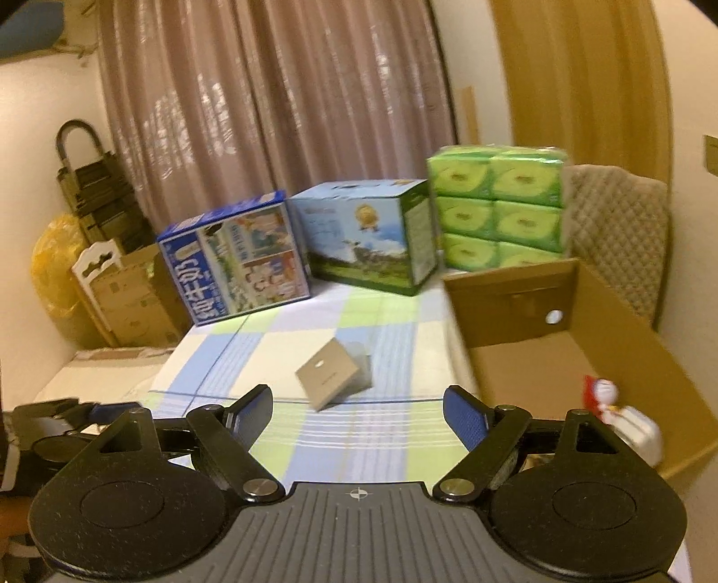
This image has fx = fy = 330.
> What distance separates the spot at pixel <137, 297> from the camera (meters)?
1.125 m
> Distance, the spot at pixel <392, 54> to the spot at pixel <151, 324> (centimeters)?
153.3 cm
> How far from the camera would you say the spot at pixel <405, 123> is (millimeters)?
1310 mm
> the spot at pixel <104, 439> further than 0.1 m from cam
no
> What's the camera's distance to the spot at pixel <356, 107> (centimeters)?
130.0 cm
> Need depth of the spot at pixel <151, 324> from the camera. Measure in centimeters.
119.0 cm
